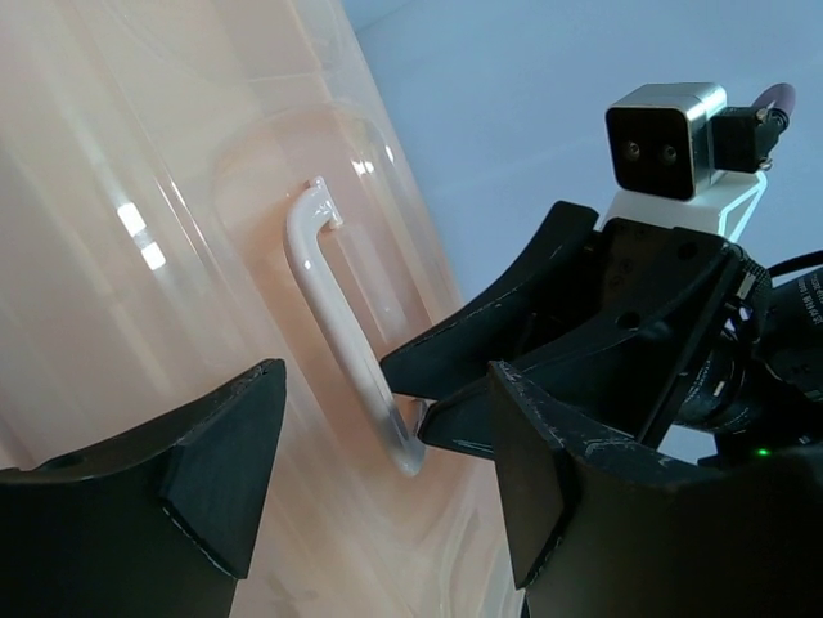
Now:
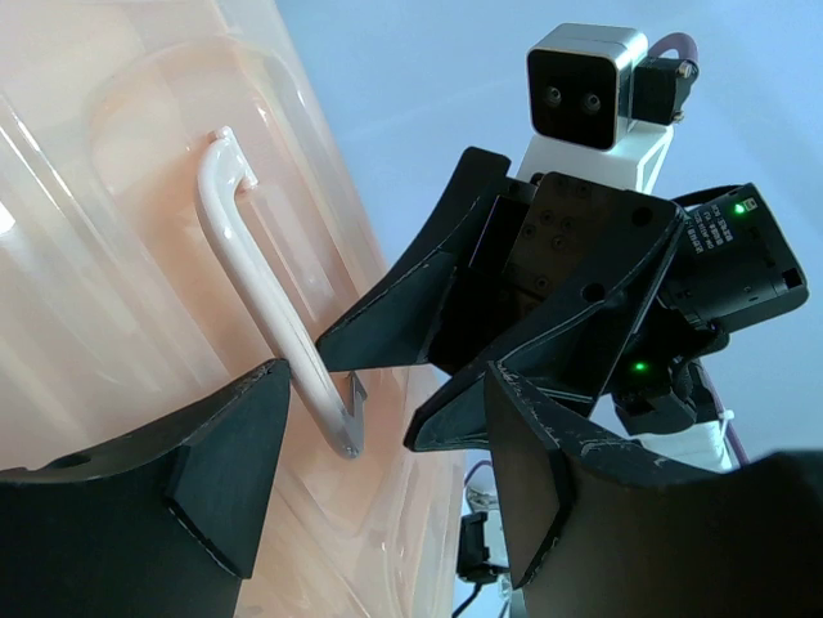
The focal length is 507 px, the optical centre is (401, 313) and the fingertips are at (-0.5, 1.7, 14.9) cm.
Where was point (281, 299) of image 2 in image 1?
[352, 323]
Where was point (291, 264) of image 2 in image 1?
[369, 295]
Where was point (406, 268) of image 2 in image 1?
[479, 305]
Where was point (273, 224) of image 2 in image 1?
[355, 259]
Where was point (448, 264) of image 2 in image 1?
[521, 307]
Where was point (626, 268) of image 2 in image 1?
[665, 298]
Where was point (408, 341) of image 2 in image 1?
[472, 371]
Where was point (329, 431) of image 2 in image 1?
[389, 449]
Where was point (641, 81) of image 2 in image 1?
[719, 130]
